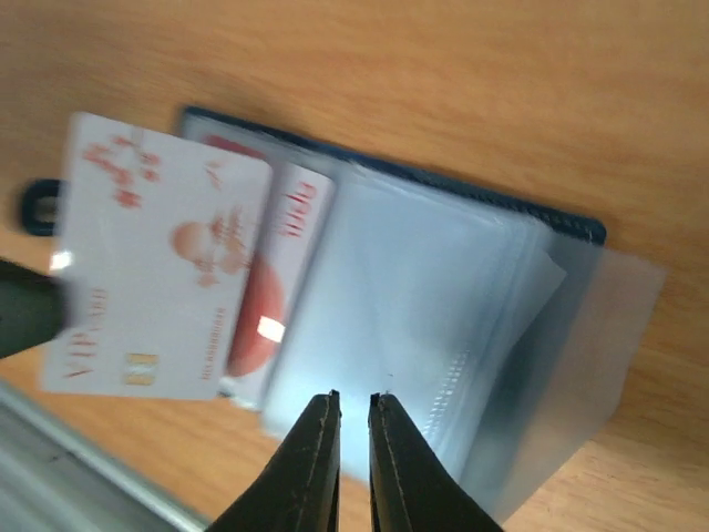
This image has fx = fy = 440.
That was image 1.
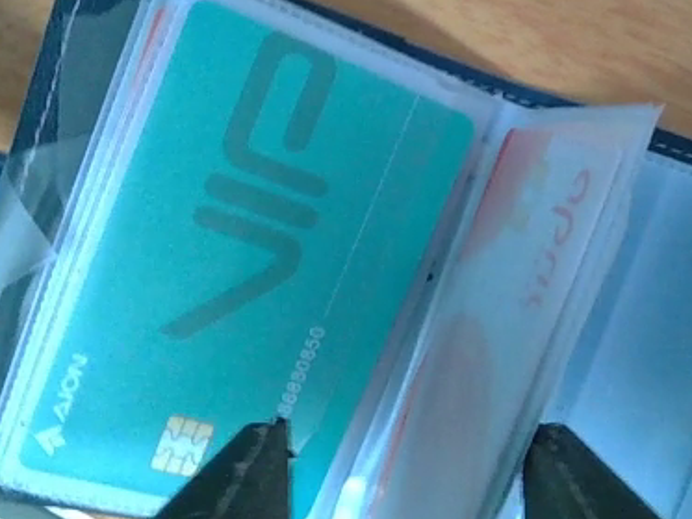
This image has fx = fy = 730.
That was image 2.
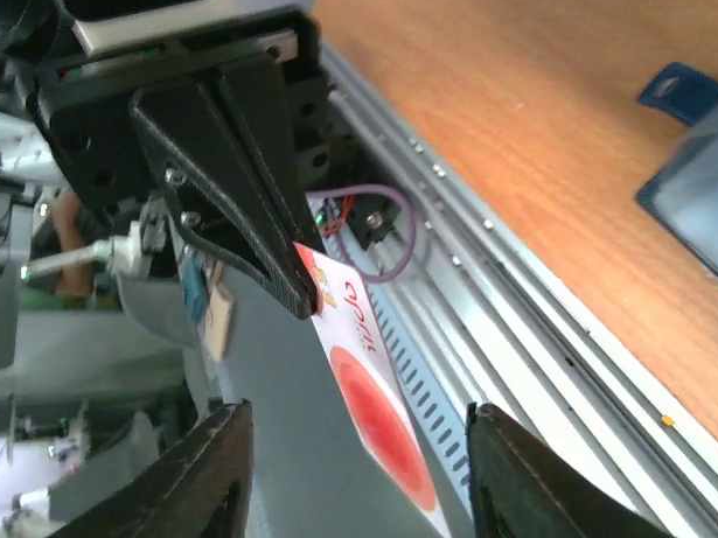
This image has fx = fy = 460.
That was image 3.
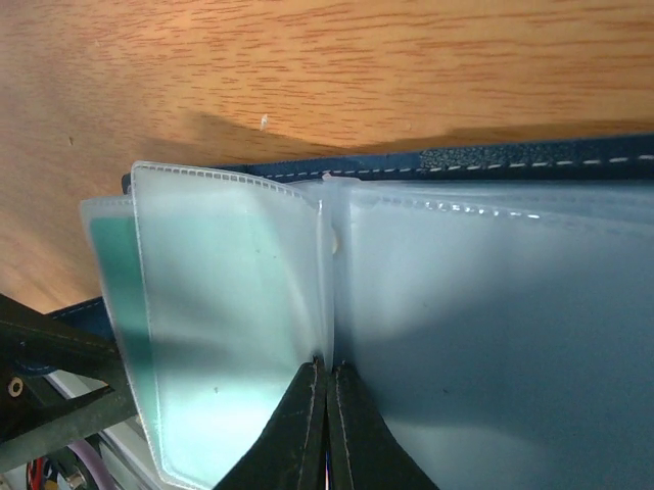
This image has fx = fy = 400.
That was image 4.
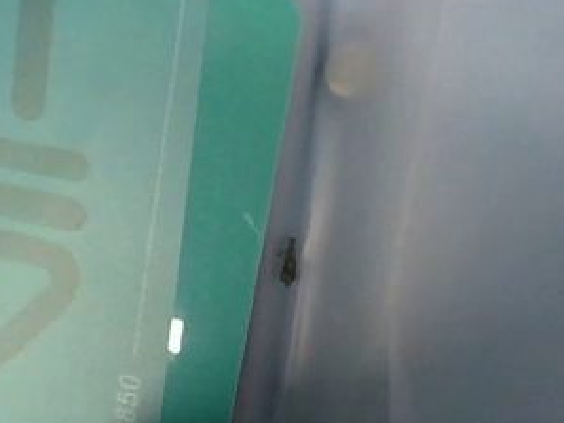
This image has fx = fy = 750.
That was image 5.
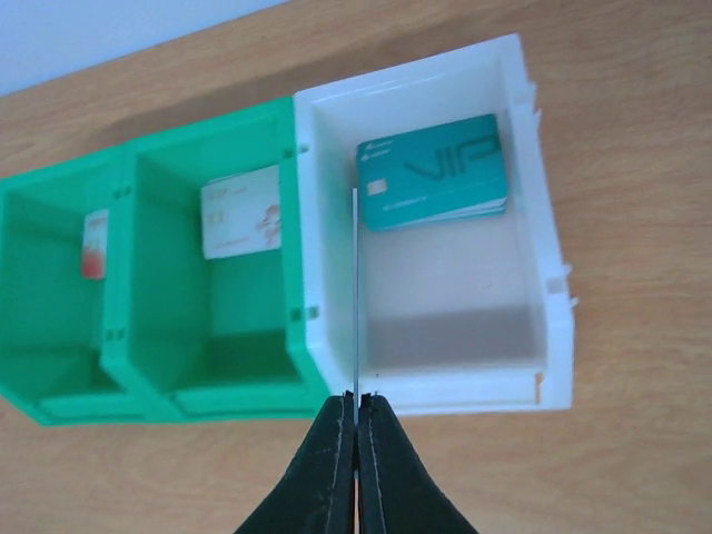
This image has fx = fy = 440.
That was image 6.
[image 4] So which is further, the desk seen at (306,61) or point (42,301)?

point (42,301)

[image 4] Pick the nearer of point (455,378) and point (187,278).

point (455,378)

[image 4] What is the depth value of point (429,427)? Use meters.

0.078

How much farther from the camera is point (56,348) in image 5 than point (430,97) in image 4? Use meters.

0.021

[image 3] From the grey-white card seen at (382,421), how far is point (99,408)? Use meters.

3.463

